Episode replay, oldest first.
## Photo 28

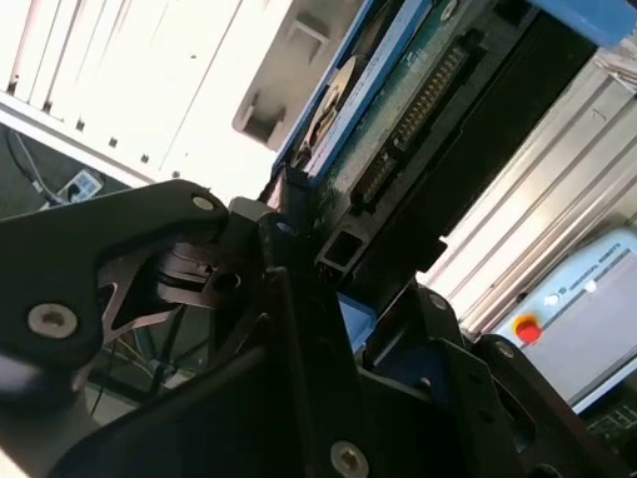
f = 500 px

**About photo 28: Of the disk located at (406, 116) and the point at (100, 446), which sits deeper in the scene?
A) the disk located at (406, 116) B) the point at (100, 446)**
A

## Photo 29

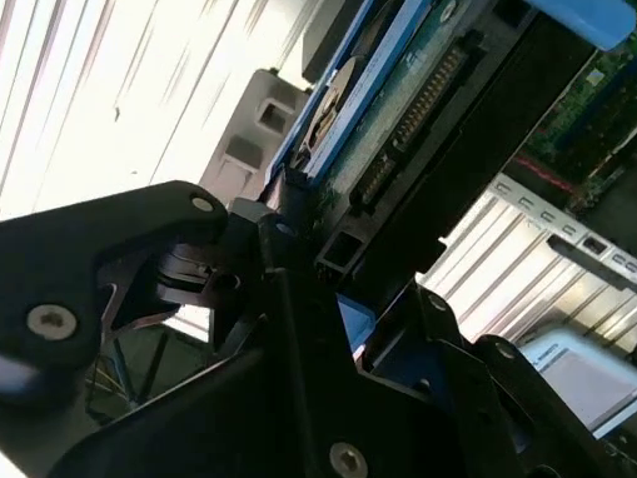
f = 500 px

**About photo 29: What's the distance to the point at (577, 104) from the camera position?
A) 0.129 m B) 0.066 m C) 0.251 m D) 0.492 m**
D

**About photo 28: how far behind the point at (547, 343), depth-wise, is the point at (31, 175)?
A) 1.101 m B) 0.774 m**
B

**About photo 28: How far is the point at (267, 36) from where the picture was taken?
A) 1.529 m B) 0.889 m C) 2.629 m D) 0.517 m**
D

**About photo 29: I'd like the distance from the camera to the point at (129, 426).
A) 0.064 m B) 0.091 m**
A

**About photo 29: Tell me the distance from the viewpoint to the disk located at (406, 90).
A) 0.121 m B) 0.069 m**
A

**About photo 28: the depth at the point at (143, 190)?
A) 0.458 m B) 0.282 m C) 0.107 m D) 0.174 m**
C

